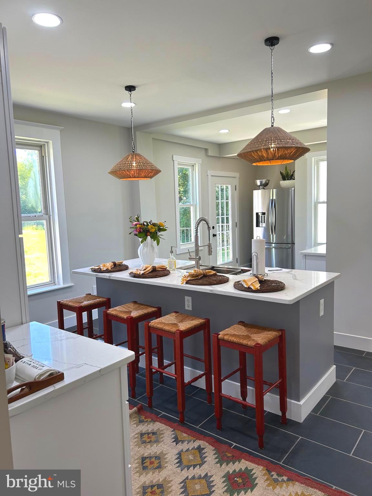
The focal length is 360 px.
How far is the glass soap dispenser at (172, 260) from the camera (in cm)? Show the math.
Endpoints: (171, 246), (171, 271)
Actual size ≈ 23.3 cm
Apparent size = 271 - 246 = 25 px
Distance from the camera = focal length · actual size / apparent size = 360 · 23.3 / 25 = 335.5 cm
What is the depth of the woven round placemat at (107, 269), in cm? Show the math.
Endpoints: (90, 270), (128, 265)
Actual size ≈ 35.5 cm
Apparent size = √((128 - 90)² + (270 - 265)²) = 38 px
Distance from the camera = focal length · actual size / apparent size = 360 · 35.5 / 38 = 336.3 cm
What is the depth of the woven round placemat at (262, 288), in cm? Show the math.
Endpoints: (233, 285), (285, 285)
Actual size ≈ 35.1 cm
Apparent size = 285 - 233 = 52 px
Distance from the camera = focal length · actual size / apparent size = 360 · 35.1 / 52 = 243.0 cm
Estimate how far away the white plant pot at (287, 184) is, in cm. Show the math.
Endpoints: (280, 184), (295, 183)
Actual size ≈ 28.2 cm
Apparent size = √((295 - 280)² + (184 - 183)²) = 15 px
Distance from the camera = focal length · actual size / apparent size = 360 · 28.2 / 15 = 676.8 cm
